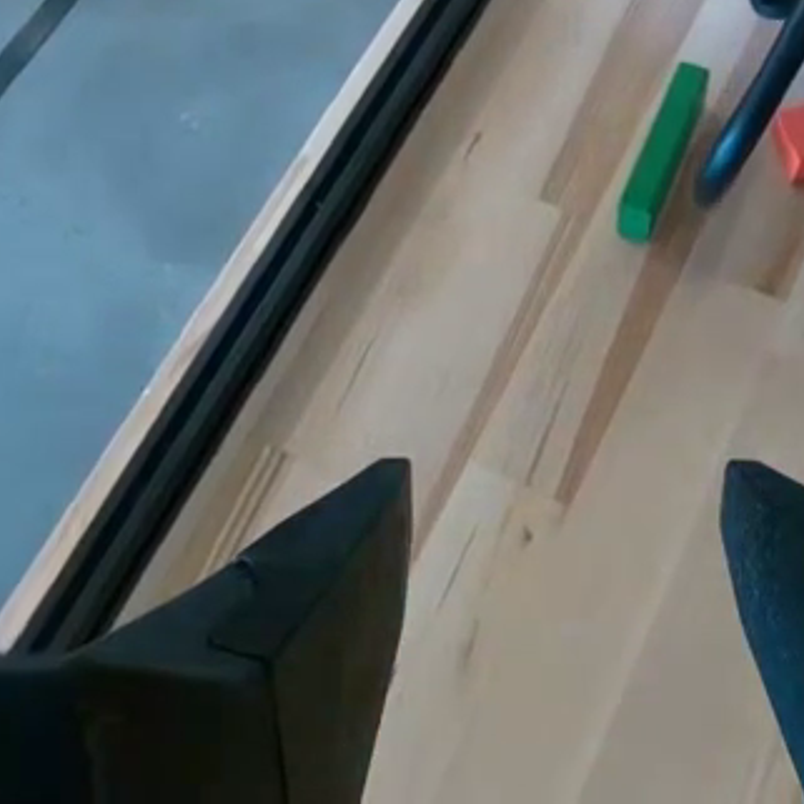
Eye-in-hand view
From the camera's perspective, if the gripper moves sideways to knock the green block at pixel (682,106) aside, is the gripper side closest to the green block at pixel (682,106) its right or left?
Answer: right
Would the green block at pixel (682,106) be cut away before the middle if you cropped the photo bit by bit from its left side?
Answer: no
